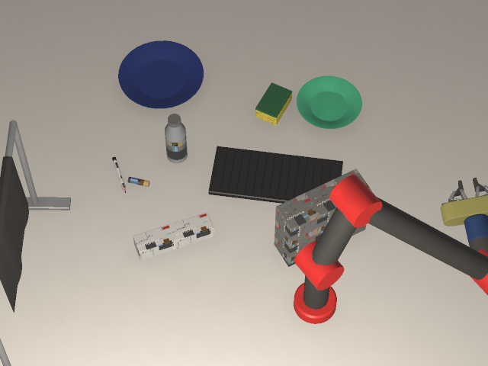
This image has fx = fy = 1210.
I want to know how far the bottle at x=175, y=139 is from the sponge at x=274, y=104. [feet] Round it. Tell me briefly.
Around 1 foot.

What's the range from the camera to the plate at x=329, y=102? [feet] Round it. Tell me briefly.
Roughly 10 feet.

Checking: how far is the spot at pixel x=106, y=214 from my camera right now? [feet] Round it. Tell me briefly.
The spot at pixel x=106, y=214 sits about 9 feet away.

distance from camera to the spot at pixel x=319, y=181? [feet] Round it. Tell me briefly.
It's about 9 feet away.

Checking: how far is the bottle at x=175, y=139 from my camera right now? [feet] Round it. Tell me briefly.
About 9 feet from the camera.

